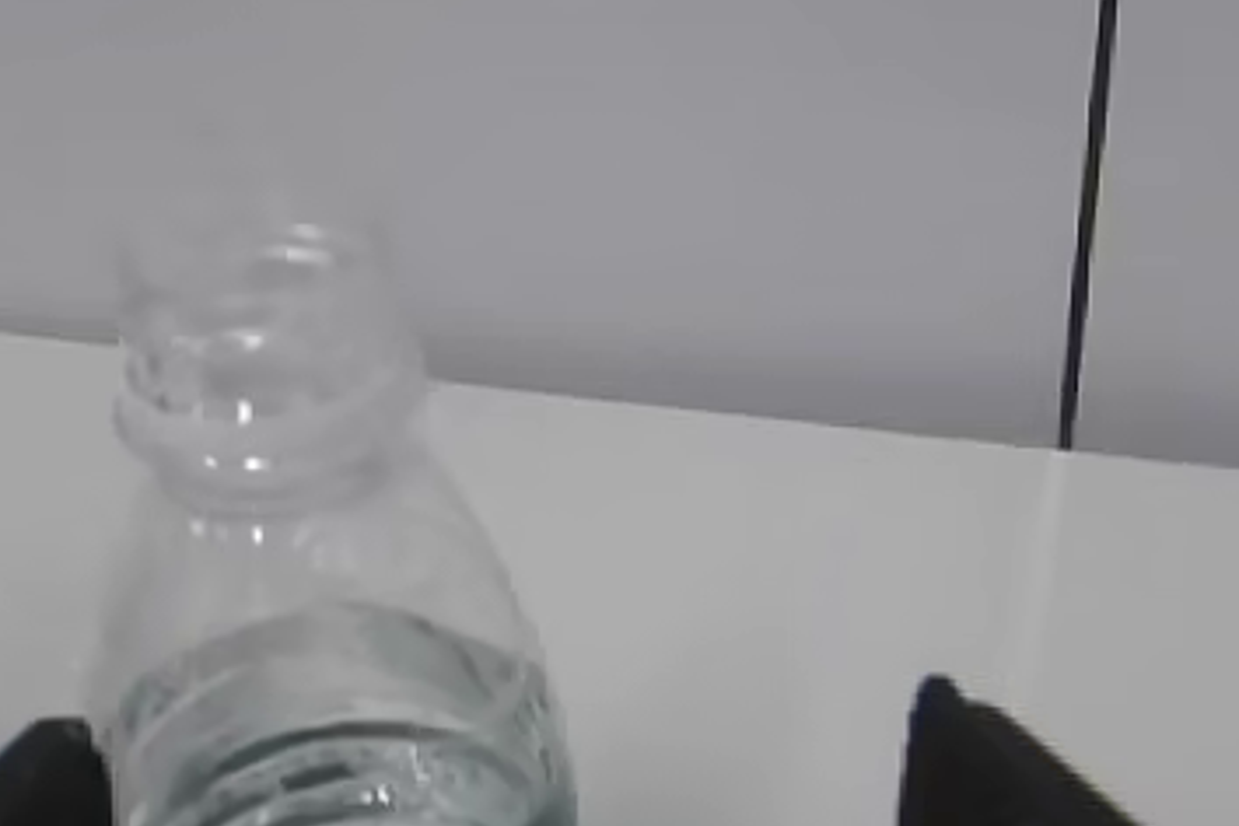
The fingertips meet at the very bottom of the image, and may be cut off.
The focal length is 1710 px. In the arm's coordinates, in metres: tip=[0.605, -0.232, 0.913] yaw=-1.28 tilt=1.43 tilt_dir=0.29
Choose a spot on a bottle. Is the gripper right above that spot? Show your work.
Bottle: pixel (320, 694)
Going straight down, the gripper lands: below the picture
Gap right in the picture ≈ -0.021 m
Gap up in the picture ≈ 0.063 m
Picture right, in the arm's axes = (cos(yaw), sin(yaw)) = (cos(-1.28), sin(-1.28)) = (0.287, -0.958)
Picture up, in the arm's axes = (-sin(yaw), cos(yaw)) = (0.958, 0.287)
Move = gap right × picture right + gap up × picture up = -0.021 × (0.287, -0.958) + 0.063 × (0.958, 0.287) = (0.054, 0.038) m
Target = tip + move = (0.605, -0.232) + (0.054, 0.038) = (0.659, -0.194) m
Distance to move = √(0.054² + 0.038²) = 0.066 m
Lined up (within 0.02 m)? 0.066 ≥ 0.02, so no
